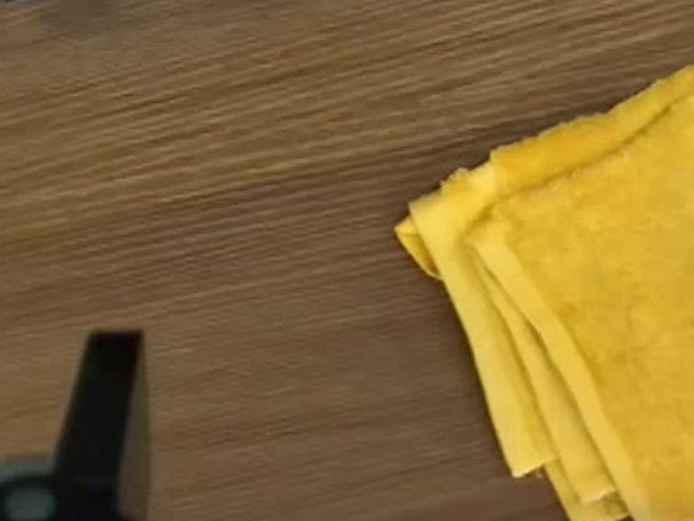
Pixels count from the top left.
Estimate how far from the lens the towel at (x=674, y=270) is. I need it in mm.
About 566 mm.
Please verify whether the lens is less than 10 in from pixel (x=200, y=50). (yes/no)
No.
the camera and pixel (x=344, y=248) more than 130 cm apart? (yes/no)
No.
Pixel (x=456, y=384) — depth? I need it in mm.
Looks like 599 mm.
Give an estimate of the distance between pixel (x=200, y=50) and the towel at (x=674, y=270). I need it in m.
About 0.232 m, straight-line.
